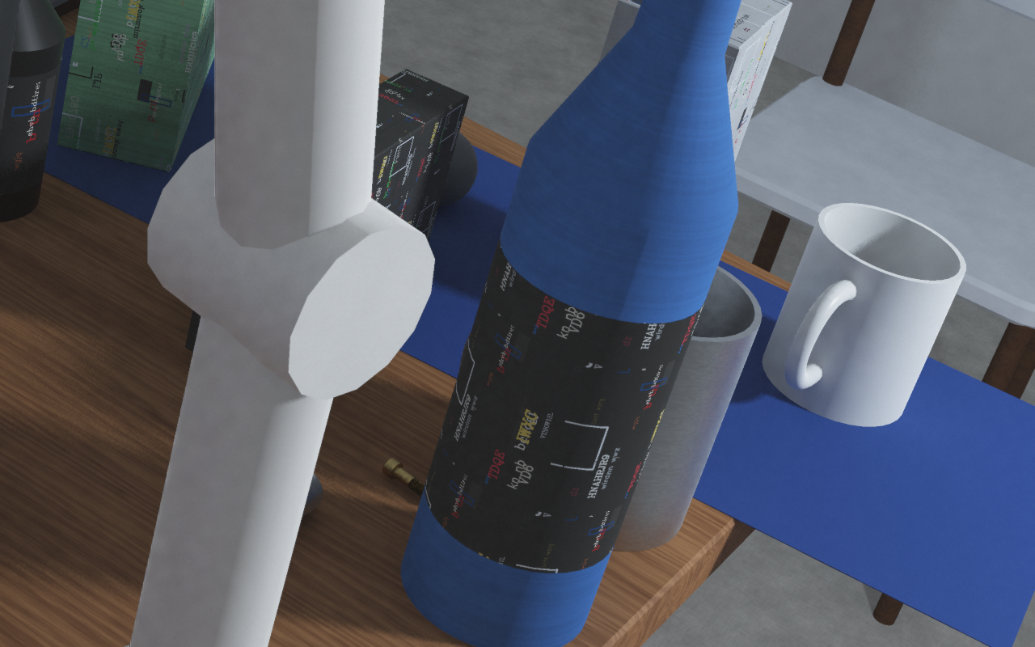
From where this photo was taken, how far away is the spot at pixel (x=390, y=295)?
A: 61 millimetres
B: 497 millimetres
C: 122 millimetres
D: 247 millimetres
B

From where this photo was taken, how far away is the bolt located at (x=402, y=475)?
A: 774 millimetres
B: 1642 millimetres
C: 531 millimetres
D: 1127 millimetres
A

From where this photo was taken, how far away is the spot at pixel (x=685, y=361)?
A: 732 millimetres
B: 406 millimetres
A

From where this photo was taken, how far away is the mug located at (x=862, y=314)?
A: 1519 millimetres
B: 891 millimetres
B

